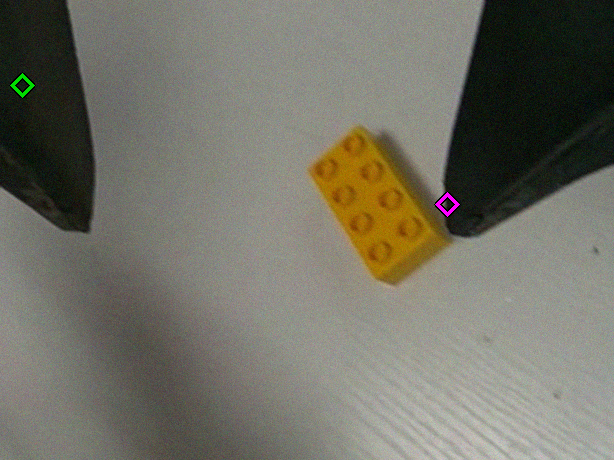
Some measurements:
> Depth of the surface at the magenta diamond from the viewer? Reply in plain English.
The estimated depth of the surface at the magenta diamond from the camera is 16.2 centimetres.
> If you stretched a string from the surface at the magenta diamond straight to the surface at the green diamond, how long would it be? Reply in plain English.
distance from the surface at the magenta diamond to the surface at the green diamond is roughly 9.1 centimetres
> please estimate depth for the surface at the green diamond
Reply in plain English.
Along the camera's viewing axis, the surface at the green diamond is 10.1 centimetres out.
